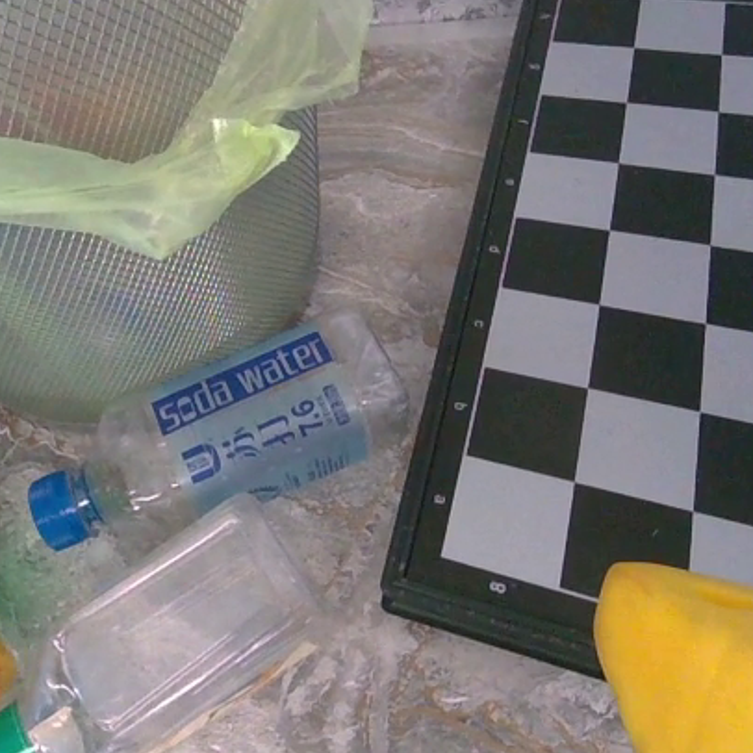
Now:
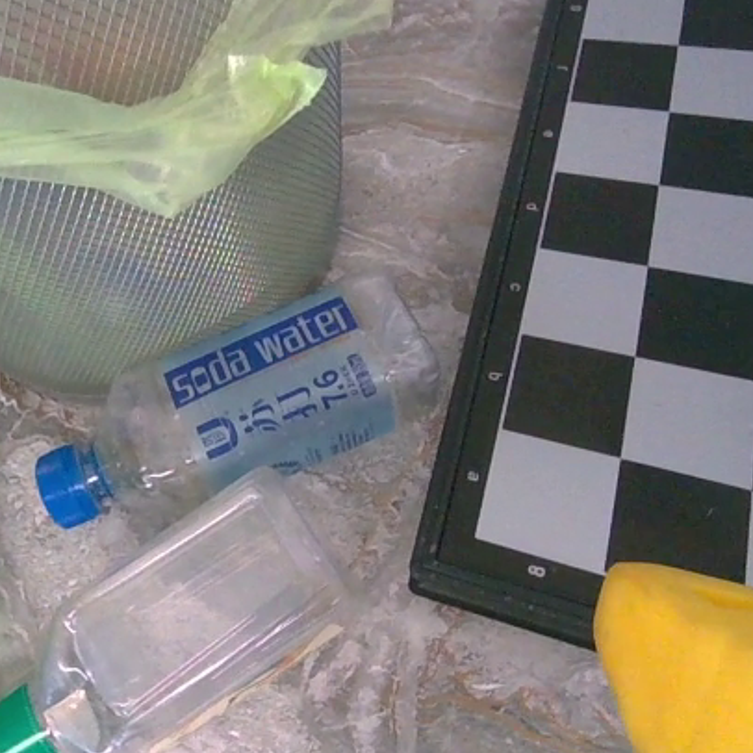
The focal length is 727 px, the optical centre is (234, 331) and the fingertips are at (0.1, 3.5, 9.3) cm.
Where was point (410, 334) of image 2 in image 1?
[382, 367]
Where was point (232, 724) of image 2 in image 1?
[214, 738]
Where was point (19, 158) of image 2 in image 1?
[26, 207]
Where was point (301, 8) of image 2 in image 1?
[278, 76]
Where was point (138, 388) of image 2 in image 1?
[127, 417]
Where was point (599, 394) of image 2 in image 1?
[555, 422]
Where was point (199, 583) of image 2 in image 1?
[183, 603]
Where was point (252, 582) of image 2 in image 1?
[232, 602]
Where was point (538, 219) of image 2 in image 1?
[500, 261]
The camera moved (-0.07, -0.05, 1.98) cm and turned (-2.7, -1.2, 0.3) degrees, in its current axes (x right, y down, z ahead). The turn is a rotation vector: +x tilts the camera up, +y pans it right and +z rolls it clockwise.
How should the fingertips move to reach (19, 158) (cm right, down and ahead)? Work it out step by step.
In image 1: (26, 207)
Lens distortion: small
Corrected for the turn = (26, 207) rotated by (2.7, 1.2, -0.3) degrees = (40, 173)
Parallax in x = 40 - 19 = 21 px
Pixels from centre = 40 - 234 = -194 px
Depth = (focal length * move right - pixels from centre * move ahead) / parallax = (727 * (-0.07) - (-194) * 1.98) / 21 = (-50.89 - (-384.12)) / 21 = 333.23 / 21 = 15.9 cm
Right of the camera = (x - centre x) * depth / focal length = (19 - 234) * 15.9 / 727 = -4.7 cm
Down from the camera = (y - centre y) * depth / focal length = (158 - 331) * 15.9 / 727 = -3.8 cm
Offset = (right, down, depth) - fingertips = (-4.7, -3.8, 15.9) - (0.1, 3.5, 9.3) = (-4.8, -7.3, 6.6) cm
Between the fingers? no
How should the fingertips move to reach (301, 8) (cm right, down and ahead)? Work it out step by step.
In image 1: (278, 76)
Lens distortion: small, but there's too little parallax to triangulate reliably
Depth ~ 16.6 cm
Right of the camera = (x - centre x) * depth / focal length = (301 - 234) * 16.6 / 727 = 1.5 cm
Down from the camera = (y - centre y) * depth / focal length = (8 - 331) * 16.6 / 727 = -7.4 cm
Offset = (right, down, depth) - fingertips = (1.5, -7.4, 16.6) - (0.1, 3.5, 9.3) = (1.4, -10.9, 7.3) cm
Between the fingers? no
